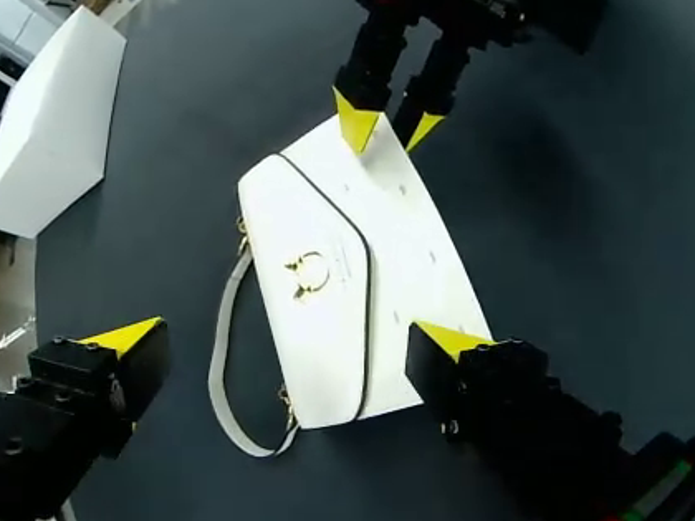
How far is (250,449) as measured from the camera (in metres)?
0.274

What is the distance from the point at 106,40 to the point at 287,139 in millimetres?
556

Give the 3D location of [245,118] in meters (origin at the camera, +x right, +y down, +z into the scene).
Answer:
(-0.110, -0.157, 0.353)

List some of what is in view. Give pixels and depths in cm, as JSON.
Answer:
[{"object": "bag", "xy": [328, 282], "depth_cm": 22.2}, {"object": "white box", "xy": [57, 118], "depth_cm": 35.2}]

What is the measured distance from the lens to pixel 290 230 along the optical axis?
0.239 metres

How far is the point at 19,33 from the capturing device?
2.145 meters

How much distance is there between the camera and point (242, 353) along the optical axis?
0.296 m

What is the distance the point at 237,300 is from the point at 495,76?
313 mm

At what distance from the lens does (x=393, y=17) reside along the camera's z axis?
0.139m

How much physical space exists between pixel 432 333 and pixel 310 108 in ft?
0.943

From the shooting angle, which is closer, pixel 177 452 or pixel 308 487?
pixel 308 487

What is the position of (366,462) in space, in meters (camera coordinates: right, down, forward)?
(0.021, 0.159, 0.243)

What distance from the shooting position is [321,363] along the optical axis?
21.4 cm

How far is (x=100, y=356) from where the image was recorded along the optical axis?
6.7 centimetres

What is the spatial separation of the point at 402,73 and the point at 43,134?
1.564 feet

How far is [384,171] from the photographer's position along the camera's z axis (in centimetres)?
22.2

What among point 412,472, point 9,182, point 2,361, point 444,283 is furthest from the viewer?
point 2,361
